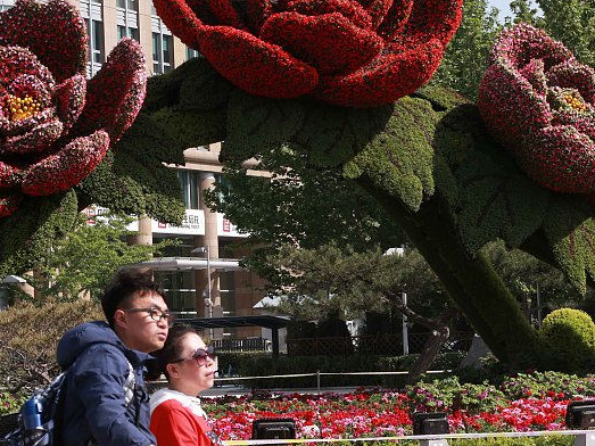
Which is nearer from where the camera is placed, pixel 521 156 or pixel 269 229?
pixel 521 156

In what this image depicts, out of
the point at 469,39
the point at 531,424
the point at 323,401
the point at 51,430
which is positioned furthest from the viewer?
the point at 469,39

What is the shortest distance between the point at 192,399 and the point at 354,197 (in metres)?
30.6

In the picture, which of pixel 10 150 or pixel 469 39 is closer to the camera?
pixel 10 150

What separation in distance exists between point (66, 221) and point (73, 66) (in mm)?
2207

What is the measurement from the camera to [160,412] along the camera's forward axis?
5.64m

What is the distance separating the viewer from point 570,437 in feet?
52.8

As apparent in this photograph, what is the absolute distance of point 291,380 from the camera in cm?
3770

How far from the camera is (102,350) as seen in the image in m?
5.12

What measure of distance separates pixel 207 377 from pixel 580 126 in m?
14.5

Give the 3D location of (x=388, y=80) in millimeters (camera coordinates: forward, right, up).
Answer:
(18377, 1225, 1923)

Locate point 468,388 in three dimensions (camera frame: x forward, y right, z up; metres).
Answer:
(18.81, 2.34, -2.27)

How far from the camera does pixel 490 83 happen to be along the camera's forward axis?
19486 mm

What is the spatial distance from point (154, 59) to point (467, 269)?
43.0 meters

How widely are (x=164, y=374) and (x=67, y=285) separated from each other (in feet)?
126

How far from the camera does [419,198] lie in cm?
1860

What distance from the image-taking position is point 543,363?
69.1 feet

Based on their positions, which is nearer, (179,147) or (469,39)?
(179,147)

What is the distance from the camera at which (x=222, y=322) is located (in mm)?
40918

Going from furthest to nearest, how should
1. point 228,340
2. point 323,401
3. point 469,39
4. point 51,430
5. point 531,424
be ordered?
point 228,340 → point 469,39 → point 323,401 → point 531,424 → point 51,430

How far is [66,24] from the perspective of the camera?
59.8 ft

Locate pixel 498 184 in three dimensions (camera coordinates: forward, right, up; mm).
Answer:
(19557, 2877, 545)

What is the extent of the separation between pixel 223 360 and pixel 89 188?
28.6 m
